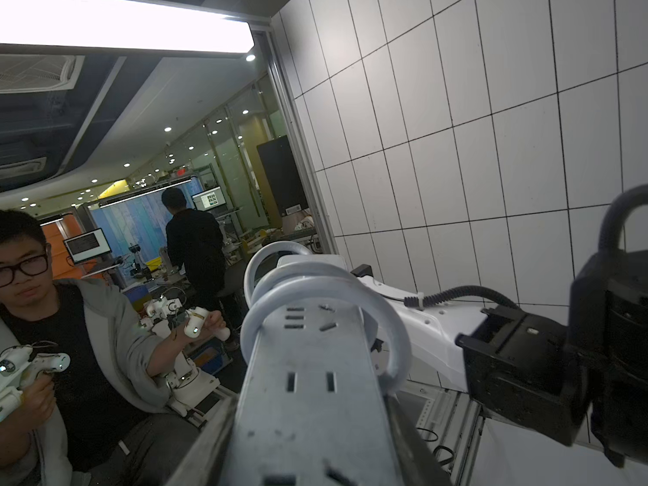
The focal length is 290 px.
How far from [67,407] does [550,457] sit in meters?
1.165

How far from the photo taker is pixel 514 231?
534mm

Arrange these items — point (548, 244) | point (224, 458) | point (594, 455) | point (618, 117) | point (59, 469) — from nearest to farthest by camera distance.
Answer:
point (224, 458) < point (618, 117) < point (548, 244) < point (594, 455) < point (59, 469)

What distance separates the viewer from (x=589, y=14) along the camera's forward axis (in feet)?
1.281

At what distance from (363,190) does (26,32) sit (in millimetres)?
575

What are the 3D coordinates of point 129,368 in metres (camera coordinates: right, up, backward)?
(-0.575, -0.347, -0.833)

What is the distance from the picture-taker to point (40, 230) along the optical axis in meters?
0.789

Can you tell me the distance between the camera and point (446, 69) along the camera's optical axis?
0.497m

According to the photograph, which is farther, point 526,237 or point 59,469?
point 59,469

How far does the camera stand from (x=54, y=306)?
32.05 inches

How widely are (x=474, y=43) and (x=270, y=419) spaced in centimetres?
56.8

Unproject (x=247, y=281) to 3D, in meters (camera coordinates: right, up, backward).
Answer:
(-0.052, -0.025, -0.196)

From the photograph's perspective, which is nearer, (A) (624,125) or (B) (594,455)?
(A) (624,125)

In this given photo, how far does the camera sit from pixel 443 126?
0.534 m

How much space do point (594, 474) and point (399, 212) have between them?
0.547m

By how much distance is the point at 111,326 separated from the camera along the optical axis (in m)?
0.853

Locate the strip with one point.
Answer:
[312, 411]

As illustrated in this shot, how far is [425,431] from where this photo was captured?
677 mm
